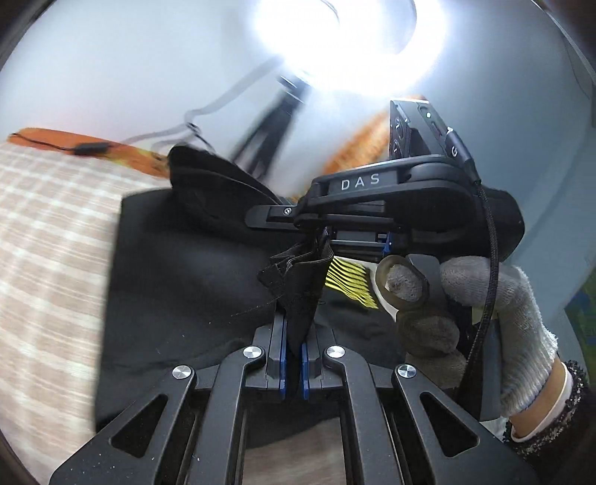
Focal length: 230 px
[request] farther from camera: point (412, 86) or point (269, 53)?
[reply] Point (412, 86)
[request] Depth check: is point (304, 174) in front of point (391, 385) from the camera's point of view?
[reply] Nope
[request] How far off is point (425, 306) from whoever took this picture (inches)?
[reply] About 3.9 in
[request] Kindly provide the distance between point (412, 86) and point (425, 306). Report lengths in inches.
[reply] About 16.7 in
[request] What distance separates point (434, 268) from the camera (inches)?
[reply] About 4.0 in
